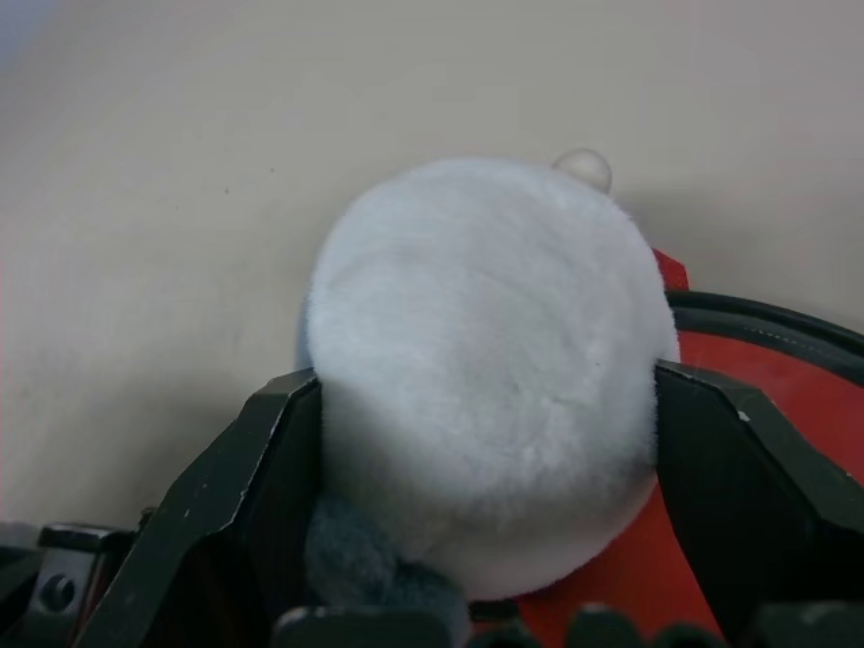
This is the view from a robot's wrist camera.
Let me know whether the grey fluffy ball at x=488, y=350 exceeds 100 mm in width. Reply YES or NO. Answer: NO.
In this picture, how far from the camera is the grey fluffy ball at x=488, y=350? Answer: Approximately 8.1 cm.
